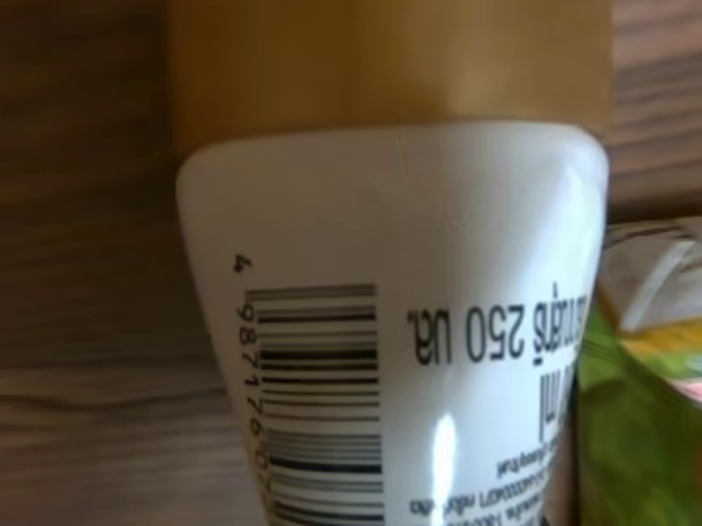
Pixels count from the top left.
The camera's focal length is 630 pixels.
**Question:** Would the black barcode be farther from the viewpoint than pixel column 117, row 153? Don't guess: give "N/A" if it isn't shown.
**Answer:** No

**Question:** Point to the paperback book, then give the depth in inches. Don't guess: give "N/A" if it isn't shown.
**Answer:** N/A

